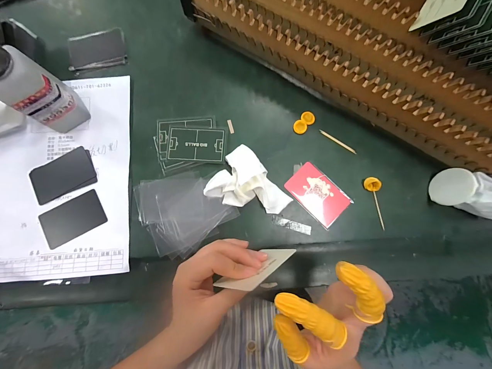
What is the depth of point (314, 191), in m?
0.319
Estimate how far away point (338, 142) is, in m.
0.330
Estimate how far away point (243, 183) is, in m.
0.292
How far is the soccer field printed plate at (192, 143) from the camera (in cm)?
33.0
